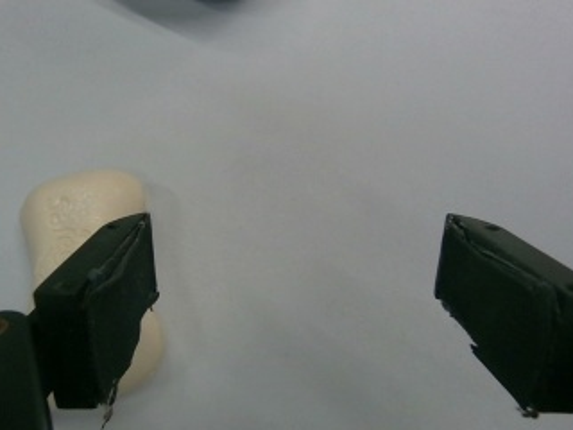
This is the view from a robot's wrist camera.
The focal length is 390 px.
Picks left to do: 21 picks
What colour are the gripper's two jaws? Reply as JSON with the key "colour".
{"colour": "black"}

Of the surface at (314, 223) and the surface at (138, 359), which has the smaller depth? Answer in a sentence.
It's the surface at (138, 359).

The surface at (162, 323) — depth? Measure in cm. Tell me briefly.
Somewhere near 15.9 cm.

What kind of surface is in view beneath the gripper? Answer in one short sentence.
It is a plain, smooth, pale grey or white surface.

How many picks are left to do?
21 picks

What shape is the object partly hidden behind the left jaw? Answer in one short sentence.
It is an elongated bar with rounded ends.

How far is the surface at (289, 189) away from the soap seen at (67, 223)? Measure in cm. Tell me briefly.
Approximately 10.0 cm.

